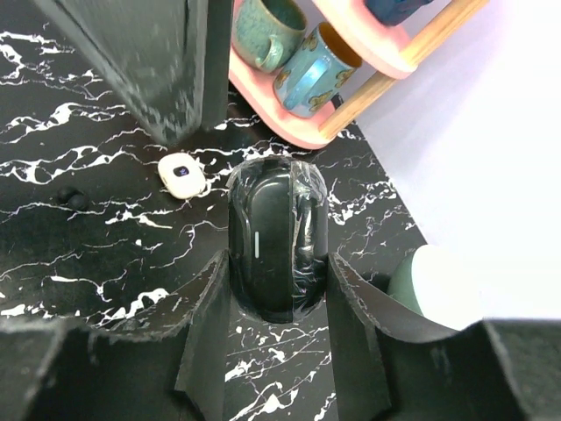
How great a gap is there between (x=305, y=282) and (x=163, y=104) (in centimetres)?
8.0

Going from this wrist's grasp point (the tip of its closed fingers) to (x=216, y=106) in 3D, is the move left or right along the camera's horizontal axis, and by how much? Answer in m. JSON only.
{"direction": "left", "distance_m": 0.033}

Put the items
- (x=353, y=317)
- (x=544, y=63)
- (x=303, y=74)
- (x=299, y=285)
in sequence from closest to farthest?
(x=353, y=317), (x=299, y=285), (x=303, y=74), (x=544, y=63)

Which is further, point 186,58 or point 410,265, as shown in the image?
point 410,265

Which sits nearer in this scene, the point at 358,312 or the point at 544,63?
the point at 358,312

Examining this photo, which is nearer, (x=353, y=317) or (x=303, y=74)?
(x=353, y=317)

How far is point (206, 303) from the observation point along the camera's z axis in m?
0.09

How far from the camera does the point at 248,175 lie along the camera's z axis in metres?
0.13

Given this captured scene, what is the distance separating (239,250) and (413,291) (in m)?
0.38

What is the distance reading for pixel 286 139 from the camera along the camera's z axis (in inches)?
20.63

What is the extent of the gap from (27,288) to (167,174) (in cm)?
16.3

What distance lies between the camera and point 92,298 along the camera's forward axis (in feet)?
0.97

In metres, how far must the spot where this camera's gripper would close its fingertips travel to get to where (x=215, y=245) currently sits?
0.25

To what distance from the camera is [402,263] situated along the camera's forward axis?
1.610ft

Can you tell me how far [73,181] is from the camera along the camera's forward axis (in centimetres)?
33.0

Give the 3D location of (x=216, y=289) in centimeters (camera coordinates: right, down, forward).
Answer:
(-2.0, 2.3, 10.2)

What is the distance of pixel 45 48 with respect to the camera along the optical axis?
0.38 m

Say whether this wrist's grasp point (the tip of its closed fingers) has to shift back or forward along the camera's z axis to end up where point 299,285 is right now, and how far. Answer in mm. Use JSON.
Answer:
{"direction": "back", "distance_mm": 18}

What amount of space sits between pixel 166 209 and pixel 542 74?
21.50 inches

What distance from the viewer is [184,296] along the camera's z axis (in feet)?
0.31

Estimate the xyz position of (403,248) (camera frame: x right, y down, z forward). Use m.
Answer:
(0.211, 0.061, 0.605)

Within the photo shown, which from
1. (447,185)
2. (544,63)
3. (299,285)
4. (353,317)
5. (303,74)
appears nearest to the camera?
(353,317)

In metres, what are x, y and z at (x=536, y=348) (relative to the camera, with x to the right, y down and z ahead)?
(0.024, 0.013, 0.032)

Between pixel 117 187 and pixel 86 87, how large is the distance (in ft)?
0.42

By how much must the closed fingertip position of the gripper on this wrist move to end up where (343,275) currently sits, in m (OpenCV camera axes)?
(0.021, 0.000, -0.039)

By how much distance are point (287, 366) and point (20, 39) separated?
0.45m

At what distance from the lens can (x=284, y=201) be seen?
12.6 centimetres
